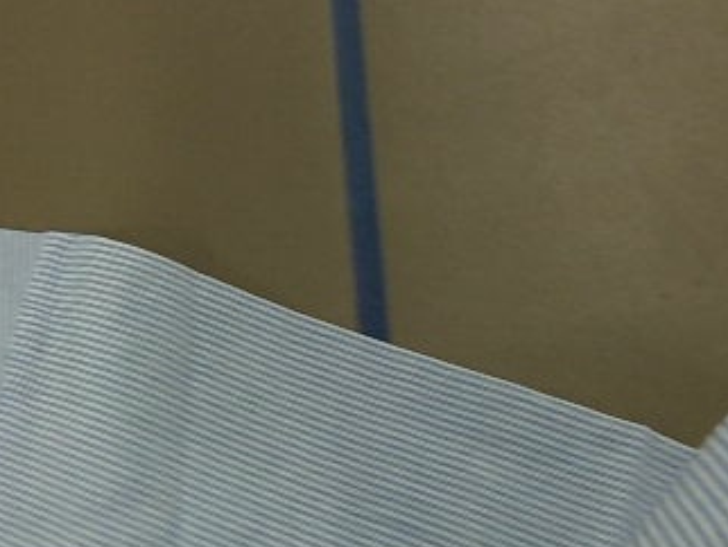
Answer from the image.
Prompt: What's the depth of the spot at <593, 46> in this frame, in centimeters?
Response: The depth is 34.4 centimeters.

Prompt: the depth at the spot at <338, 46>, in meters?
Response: Looks like 0.361 meters.

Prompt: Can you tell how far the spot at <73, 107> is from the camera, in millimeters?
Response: Approximately 372 millimeters.

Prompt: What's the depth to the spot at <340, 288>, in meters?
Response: Depth: 0.332 meters.

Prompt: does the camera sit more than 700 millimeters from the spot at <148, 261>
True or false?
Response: false

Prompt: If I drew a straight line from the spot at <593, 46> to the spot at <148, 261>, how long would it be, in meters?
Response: Around 0.161 meters, point to point.

